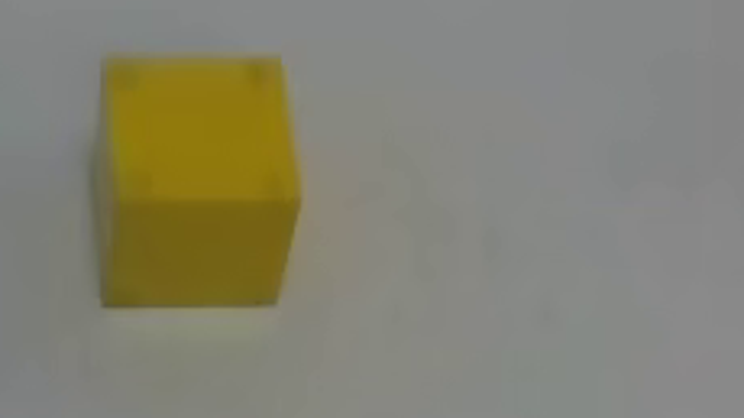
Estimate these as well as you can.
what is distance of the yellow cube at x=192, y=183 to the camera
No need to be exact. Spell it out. forty-one centimetres
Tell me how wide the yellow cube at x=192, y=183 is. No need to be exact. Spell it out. four centimetres
